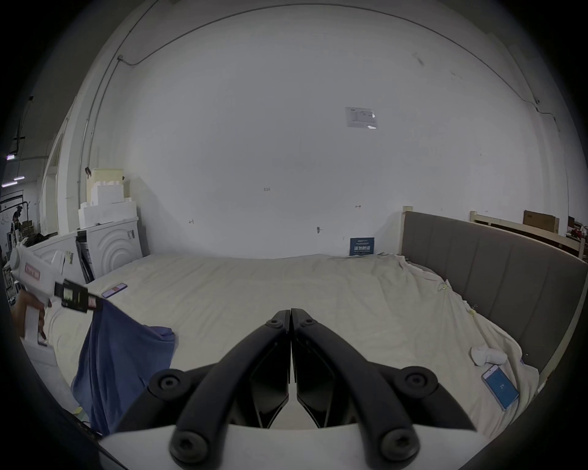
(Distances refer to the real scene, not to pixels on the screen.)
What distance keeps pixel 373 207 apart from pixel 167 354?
1.304 metres

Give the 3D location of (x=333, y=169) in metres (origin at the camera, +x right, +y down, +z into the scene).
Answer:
(0.257, -0.434, 1.081)

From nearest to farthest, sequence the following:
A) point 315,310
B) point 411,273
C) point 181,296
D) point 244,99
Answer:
1. point 315,310
2. point 181,296
3. point 411,273
4. point 244,99

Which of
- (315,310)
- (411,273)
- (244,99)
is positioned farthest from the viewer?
(244,99)

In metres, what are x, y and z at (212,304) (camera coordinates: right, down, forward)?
(-0.317, 0.268, 0.591)

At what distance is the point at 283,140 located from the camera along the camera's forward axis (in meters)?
1.062

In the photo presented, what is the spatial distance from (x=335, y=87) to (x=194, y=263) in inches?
62.80

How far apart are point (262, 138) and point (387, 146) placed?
87.5 cm

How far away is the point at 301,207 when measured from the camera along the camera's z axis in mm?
1149

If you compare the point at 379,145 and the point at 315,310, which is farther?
the point at 379,145

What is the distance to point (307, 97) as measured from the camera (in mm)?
977

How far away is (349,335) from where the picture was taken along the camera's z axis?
16.87 inches

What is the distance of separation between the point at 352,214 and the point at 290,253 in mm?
509

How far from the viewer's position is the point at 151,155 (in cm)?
114.0

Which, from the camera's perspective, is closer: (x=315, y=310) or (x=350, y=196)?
(x=315, y=310)

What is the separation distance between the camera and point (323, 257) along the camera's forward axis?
1.127m

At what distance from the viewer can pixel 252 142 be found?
1076mm

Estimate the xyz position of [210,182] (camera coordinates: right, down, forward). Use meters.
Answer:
(-0.621, -0.395, 1.155)

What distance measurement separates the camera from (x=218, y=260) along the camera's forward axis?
1.111 meters

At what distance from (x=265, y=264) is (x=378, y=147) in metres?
1.099

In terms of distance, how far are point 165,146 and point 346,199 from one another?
1561 millimetres

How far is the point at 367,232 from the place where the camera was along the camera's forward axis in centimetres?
114.8
